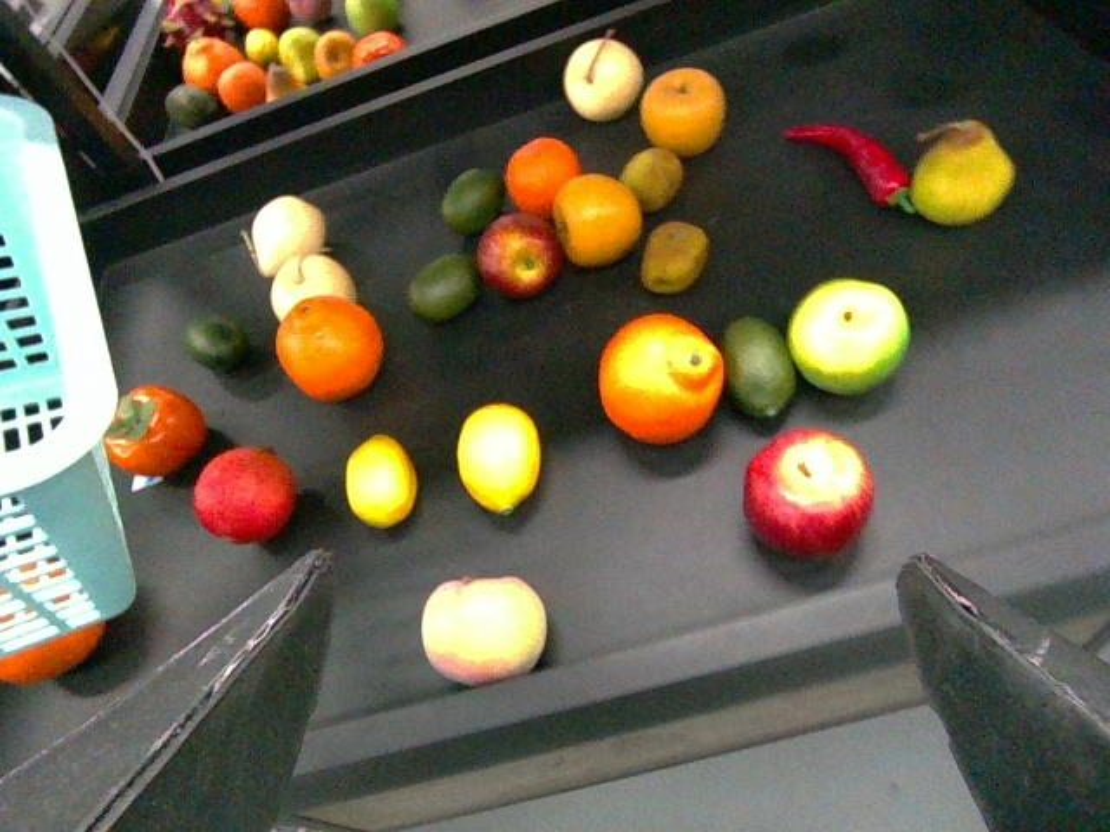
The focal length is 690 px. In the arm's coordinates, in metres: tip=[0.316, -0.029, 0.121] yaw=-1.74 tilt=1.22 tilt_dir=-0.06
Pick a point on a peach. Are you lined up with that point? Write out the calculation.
Peach: at (486, 626)
Going straight down, the gripper lands: below the image
Error right in the image ≈ -0.140 m
Error up in the image ≈ 0.128 m
Image right, in the arm's axes = (cos(yaw), sin(yaw)) = (cos(-1.74), sin(-1.74)) = (-0.168, -0.986)
Image up, in the arm's axes = (-sin(yaw), cos(yaw)) = (0.986, -0.168)
Move = error right × image right + error up × image up = -0.140 × (-0.168, -0.986) + 0.128 × (0.986, -0.168) = (0.150, 0.117) m
Goal = tip + move = (0.316, -0.029) + (0.150, 0.117) = (0.466, 0.088) m
Length of the move = √(0.150² + 0.117²) = 0.190 m
Lined up (within 0.02 m)? 0.190 ≥ 0.02, so no
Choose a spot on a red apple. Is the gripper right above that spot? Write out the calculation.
Red apple: at (805, 487)
Going straight down, the gripper lands: below the image
Error right in the image ≈ 0.068 m
Error up in the image ≈ 0.195 m
Image right, in the arm's axes = (cos(yaw), sin(yaw)) = (cos(-1.74), sin(-1.74)) = (-0.168, -0.986)
Image up, in the arm's axes = (-sin(yaw), cos(yaw)) = (0.986, -0.168)
Move = error right × image right + error up × image up = 0.068 × (-0.168, -0.986) + 0.195 × (0.986, -0.168) = (0.181, -0.100) m
Goal = tip + move = (0.316, -0.029) + (0.181, -0.100) = (0.497, -0.129) m
Length of the move = √(0.181² + (-0.100)²) = 0.207 m
Lined up (within 0.02 m)? 0.207 ≥ 0.02, so no
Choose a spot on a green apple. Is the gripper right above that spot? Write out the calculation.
Green apple: at (848, 335)
Going straight down, the gripper lands: below the image
Error right in the image ≈ 0.123 m
Error up in the image ≈ 0.314 m
Image right, in the arm's axes = (cos(yaw), sin(yaw)) = (cos(-1.74), sin(-1.74)) = (-0.168, -0.986)
Image up, in the arm's axes = (-sin(yaw), cos(yaw)) = (0.986, -0.168)
Move = error right × image right + error up × image up = 0.123 × (-0.168, -0.986) + 0.314 × (0.986, -0.168) = (0.289, -0.174) m
Goal = tip + move = (0.316, -0.029) + (0.289, -0.174) = (0.605, -0.203) m
Length of the move = √(0.289² + (-0.174)²) = 0.337 m
Lined up (within 0.02 m)? 0.337 ≥ 0.02, so no
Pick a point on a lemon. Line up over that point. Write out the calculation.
Lemon: at (500, 456)
Going straight down, the gripper lands: below the image
Error right in the image ≈ -0.140 m
Error up in the image ≈ 0.264 m
Image right, in the arm's axes = (cos(yaw), sin(yaw)) = (cos(-1.74), sin(-1.74)) = (-0.168, -0.986)
Image up, in the arm's axes = (-sin(yaw), cos(yaw)) = (0.986, -0.168)
Move = error right × image right + error up × image up = -0.140 × (-0.168, -0.986) + 0.264 × (0.986, -0.168) = (0.284, 0.094) m
Goal = tip + move = (0.316, -0.029) + (0.284, 0.094) = (0.600, 0.065) m
Length of the move = √(0.284² + 0.094²) = 0.299 m
Lined up before moving (within 0.02 m)? 0.299 ≥ 0.02, so no
